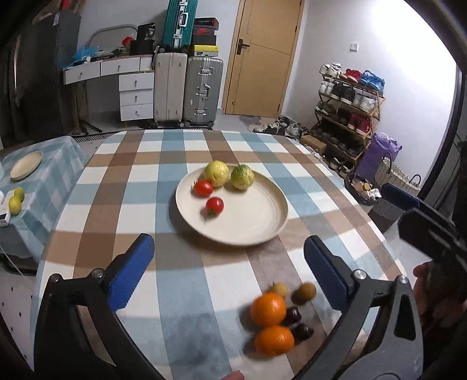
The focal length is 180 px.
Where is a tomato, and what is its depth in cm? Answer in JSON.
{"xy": [214, 205], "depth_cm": 28.5}
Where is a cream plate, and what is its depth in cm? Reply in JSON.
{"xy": [253, 215], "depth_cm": 31.3}
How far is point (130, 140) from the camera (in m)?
0.473
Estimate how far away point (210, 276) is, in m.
0.213
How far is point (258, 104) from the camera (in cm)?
259.0
